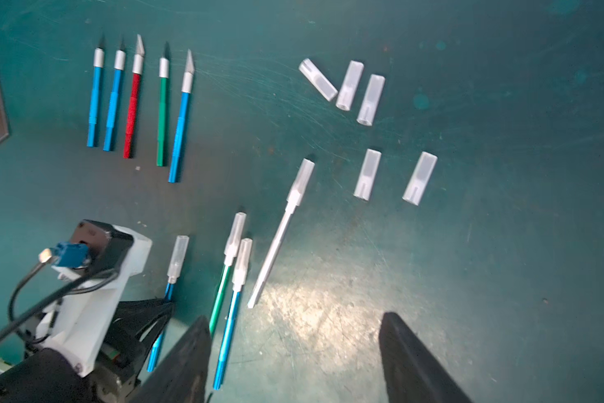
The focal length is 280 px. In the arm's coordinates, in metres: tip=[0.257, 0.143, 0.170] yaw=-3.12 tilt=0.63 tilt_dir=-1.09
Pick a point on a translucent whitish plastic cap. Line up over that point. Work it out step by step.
Translucent whitish plastic cap: at (180, 244)
Spot straight below the gripper: (346, 255)
Error right in the image ~ -0.172 m
Error up in the image ~ 0.002 m
Image right, in the arm's axes = (cos(yaw), sin(yaw)) = (cos(-3.12), sin(-3.12)) = (-1.000, -0.022)
Image up, in the arm's axes = (-sin(yaw), cos(yaw)) = (0.022, -1.000)
Move = error right * image right + error up * image up = -0.172 * (-1.000, -0.022) + 0.002 * (0.022, -1.000) = (0.172, 0.002) m
New position = tip + move = (0.257, 0.143) + (0.172, 0.002) = (0.429, 0.145) m
Length of the move = sqrt(0.172**2 + 0.002**2) = 0.172 m
Lined up to begin with (within 0.02 m)? 0.172 >= 0.02, so no
